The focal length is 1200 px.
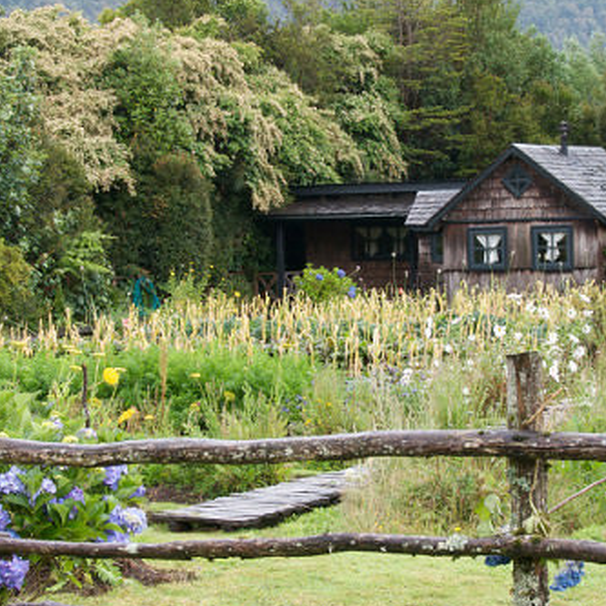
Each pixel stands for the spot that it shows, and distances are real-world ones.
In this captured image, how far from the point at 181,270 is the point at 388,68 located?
15978 millimetres

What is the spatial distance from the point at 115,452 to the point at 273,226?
1113 inches

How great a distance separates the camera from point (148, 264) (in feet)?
84.4

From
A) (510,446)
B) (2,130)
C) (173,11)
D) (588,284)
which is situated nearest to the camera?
(510,446)

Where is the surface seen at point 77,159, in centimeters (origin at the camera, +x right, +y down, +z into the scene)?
(-413, -265, 2231)

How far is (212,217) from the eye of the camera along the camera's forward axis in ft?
91.9

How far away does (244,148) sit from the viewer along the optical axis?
28758mm

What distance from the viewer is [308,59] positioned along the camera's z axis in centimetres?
3515

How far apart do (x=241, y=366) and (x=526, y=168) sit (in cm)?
1676

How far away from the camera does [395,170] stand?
3615 cm

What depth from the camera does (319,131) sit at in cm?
3222

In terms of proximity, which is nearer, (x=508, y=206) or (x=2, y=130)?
(x=2, y=130)

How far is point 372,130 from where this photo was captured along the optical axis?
36.0 meters

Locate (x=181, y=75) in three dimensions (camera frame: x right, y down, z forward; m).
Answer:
(-2.75, -5.14, 27.23)

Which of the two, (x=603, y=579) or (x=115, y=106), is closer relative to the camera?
(x=603, y=579)

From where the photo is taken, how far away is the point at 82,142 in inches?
935

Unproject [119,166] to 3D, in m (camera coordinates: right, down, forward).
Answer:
(-3.69, -2.75, 24.42)

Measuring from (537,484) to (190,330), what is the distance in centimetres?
1122

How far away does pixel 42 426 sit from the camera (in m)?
5.16

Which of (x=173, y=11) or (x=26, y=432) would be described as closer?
(x=26, y=432)

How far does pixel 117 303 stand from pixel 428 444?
19142 millimetres

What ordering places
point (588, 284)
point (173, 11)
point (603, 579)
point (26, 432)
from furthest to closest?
point (173, 11) > point (588, 284) > point (603, 579) > point (26, 432)

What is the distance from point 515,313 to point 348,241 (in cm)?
1961
